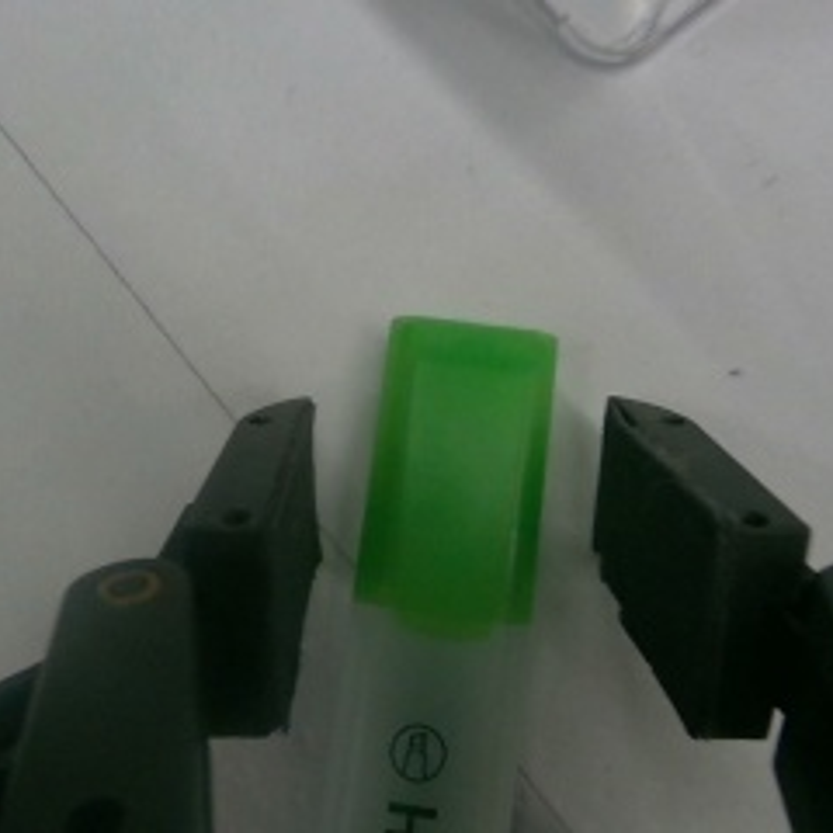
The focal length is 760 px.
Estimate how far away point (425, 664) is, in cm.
9.6
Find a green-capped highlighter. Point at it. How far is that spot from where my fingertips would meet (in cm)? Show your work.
Where the fingertips would meet: pixel (450, 459), depth ≈ 11.2 cm
Green-capped highlighter: pixel (421, 779), depth ≈ 9.4 cm
Ahead = object depth - fingertip depth = 9.4 - 11.2 = -1.8 cm
Right of the fingertips ≈ -0.5 cm
Down from the fingertips ≈ 3.9 cm
Distance = √(ahead² + right² + down²) = √((-1.8)² + (-0.5)² + 3.9²) = 4.3 cm
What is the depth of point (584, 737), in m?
0.108
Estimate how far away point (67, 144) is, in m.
0.121
